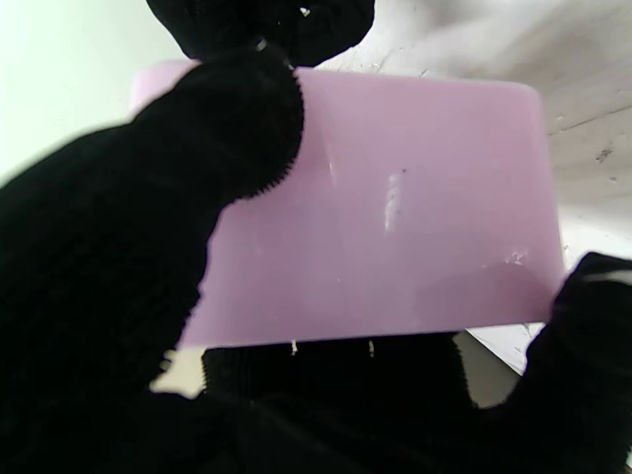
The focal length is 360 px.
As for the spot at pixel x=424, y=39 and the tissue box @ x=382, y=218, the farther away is the spot at pixel x=424, y=39.
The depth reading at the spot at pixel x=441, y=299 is 9.3 centimetres.
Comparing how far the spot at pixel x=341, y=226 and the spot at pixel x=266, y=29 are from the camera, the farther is the spot at pixel x=266, y=29.
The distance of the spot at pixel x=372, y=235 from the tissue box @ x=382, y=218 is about 0.5 centimetres.
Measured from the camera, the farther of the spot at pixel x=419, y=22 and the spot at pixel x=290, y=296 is the spot at pixel x=419, y=22.
